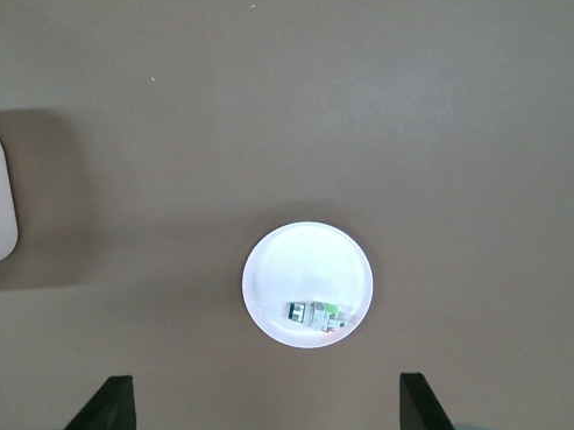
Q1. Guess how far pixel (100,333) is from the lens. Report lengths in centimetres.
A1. 68.3 centimetres

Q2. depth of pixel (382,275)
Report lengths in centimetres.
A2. 64.8 centimetres

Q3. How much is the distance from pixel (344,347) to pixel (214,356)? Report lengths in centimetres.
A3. 19.4 centimetres

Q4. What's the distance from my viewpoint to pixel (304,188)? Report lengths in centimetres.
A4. 63.6 centimetres

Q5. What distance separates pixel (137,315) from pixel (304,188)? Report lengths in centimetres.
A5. 31.3 centimetres

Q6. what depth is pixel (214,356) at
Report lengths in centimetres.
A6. 67.8 centimetres

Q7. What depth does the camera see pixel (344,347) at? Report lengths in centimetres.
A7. 66.6 centimetres

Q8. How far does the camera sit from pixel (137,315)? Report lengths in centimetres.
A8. 67.5 centimetres

